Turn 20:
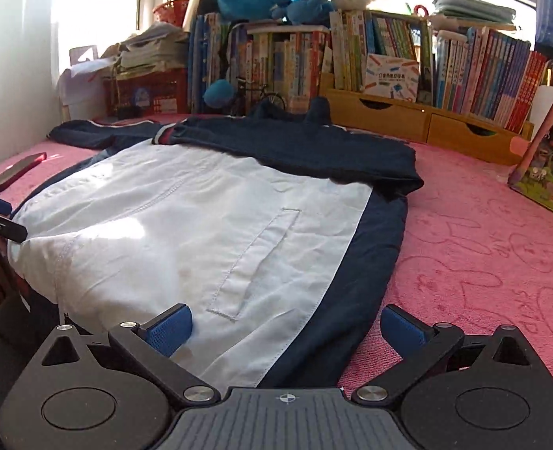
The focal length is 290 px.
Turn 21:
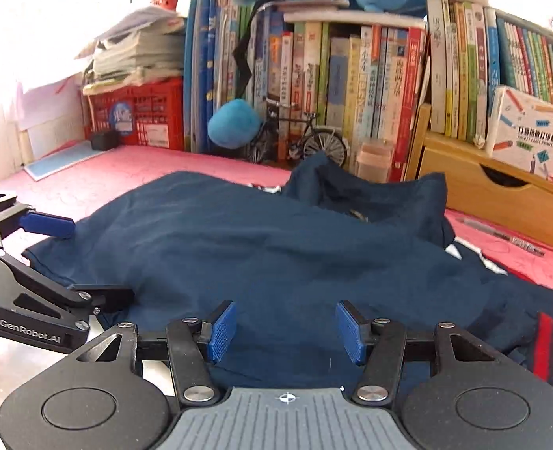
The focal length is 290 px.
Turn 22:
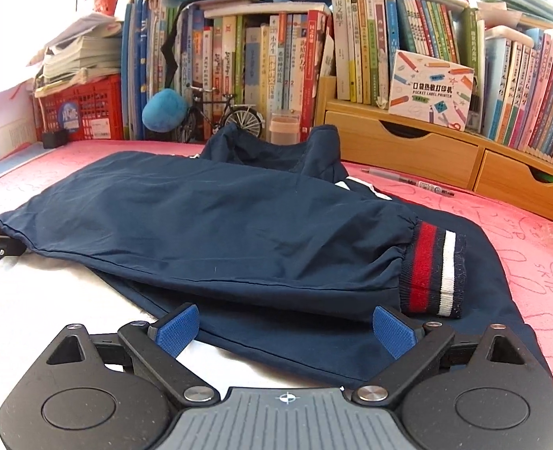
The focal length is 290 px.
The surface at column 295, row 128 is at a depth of 17 in.
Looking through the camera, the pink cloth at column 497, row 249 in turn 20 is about 9 in away.
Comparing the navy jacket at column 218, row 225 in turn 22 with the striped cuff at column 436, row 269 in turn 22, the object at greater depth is the navy jacket.
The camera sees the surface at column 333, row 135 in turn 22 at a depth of 13 in.
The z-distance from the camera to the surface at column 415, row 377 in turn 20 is 2 in.
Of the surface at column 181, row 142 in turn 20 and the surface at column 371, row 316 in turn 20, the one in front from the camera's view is the surface at column 371, row 316 in turn 20.
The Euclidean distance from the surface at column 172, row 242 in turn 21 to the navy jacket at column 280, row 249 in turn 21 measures 3 in.
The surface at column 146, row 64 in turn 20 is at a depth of 26 in.
